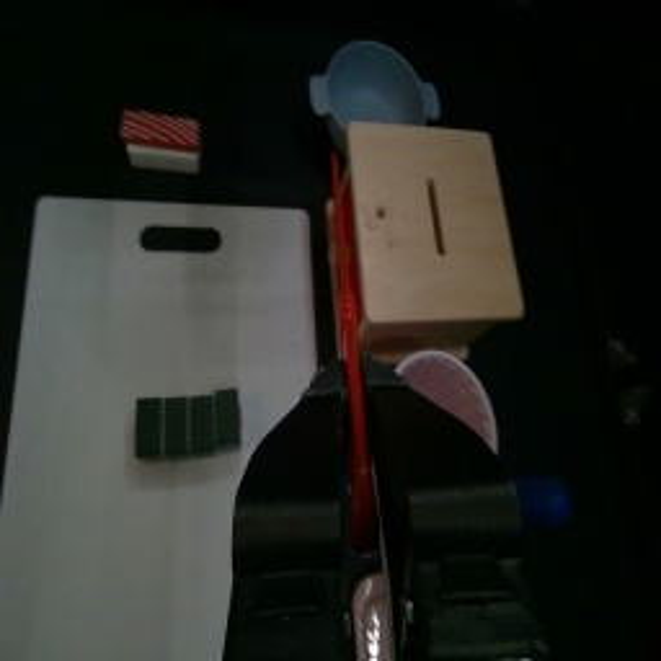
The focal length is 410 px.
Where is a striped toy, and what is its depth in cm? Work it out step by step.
Pixel: (161, 127)
Edge pixels: (123, 137), (200, 145)
Span in the image = sqrt((200 - 123)^2 + (145 - 137)^2) = 77 px
Real span: about 7.5 cm
Depth = focal length * real span / span in the image = 410 * 7.5 / 77 = 39.9 cm
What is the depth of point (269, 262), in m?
0.436
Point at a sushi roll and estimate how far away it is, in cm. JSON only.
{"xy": [187, 424], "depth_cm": 35.5}
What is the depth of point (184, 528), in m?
0.360
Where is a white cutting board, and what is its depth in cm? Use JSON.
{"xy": [104, 362], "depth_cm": 37.6}
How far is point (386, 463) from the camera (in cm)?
8.8
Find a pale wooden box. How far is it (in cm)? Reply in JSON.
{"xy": [437, 233], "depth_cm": 37.5}
